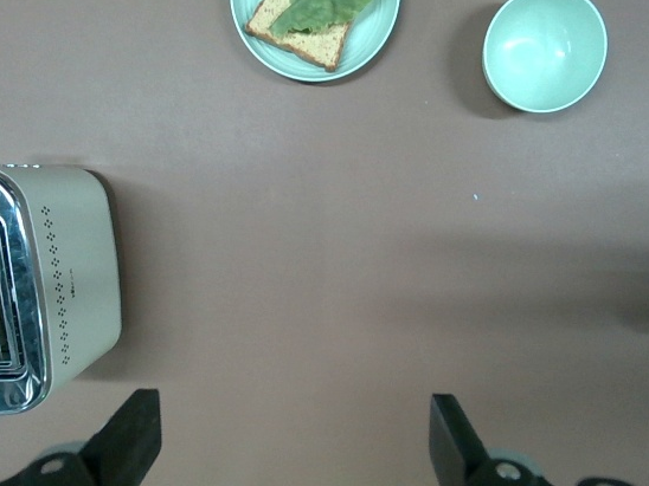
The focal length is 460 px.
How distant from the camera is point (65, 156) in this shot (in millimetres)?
586

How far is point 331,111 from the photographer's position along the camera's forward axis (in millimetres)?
569

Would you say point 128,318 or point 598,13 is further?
point 128,318

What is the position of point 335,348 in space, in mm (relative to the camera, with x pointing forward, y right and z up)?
(618, 15, -142)

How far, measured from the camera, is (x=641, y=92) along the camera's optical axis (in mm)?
555

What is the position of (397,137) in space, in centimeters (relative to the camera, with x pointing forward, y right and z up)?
(57.2, 9.1, 13.1)

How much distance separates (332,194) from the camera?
58.5 cm

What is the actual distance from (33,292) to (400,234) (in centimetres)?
41.1

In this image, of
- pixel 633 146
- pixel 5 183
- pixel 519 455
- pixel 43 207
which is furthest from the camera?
pixel 519 455

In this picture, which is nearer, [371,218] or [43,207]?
[43,207]

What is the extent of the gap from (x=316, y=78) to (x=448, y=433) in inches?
19.38

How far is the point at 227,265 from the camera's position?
0.60 m

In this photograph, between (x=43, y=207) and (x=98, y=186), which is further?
(x=98, y=186)

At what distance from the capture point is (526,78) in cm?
54.8

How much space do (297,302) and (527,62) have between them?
1.347ft

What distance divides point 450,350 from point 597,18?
1.404 feet

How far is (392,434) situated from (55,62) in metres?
0.66

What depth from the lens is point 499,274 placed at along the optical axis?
59.6 cm

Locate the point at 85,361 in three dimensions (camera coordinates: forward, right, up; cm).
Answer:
(52.6, -27.5, -13.7)

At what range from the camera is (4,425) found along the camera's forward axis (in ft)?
2.13

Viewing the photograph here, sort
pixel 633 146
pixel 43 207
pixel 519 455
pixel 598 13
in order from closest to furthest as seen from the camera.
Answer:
pixel 43 207 → pixel 598 13 → pixel 633 146 → pixel 519 455

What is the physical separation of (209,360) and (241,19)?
0.44 meters

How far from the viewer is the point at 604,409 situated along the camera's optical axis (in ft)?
2.04
